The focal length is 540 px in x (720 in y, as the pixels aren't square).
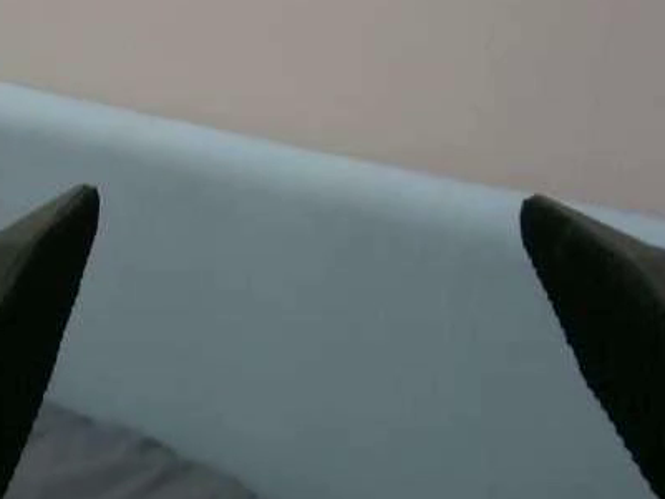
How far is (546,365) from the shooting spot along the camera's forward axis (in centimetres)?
68.8

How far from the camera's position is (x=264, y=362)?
2.540ft

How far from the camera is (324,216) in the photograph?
0.732m

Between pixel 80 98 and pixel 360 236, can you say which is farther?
pixel 80 98

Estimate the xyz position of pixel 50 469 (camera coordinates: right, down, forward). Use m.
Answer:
(-0.372, 0.219, 0.677)

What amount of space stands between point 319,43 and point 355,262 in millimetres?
281

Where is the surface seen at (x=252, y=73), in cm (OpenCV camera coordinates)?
(-13.2, -21.7, 86.6)

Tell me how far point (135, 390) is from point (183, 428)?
0.304 ft

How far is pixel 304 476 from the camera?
30.70 inches

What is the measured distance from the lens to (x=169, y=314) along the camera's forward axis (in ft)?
2.629

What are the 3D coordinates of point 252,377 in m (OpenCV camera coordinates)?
(-0.117, 0.139, 0.781)

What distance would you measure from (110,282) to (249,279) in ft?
0.791

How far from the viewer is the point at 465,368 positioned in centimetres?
71.1

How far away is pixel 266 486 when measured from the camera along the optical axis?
795mm

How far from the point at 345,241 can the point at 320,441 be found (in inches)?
8.55

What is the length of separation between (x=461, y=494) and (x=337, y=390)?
0.609ft

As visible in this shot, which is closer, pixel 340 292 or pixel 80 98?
pixel 340 292

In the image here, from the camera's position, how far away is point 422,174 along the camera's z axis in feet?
2.524

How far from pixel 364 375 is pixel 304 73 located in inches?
14.29

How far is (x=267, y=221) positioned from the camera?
2.459 feet
